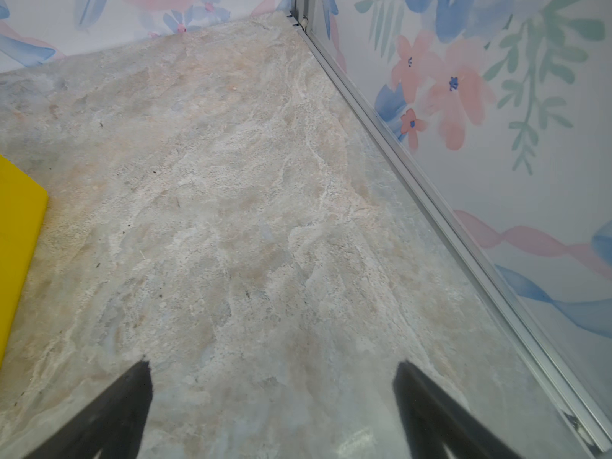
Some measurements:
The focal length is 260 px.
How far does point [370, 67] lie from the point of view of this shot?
39.6 cm
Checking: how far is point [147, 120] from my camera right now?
30.8 cm
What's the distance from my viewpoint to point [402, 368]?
9.7 cm
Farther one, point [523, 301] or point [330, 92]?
point [330, 92]
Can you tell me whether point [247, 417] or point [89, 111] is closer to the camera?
point [247, 417]
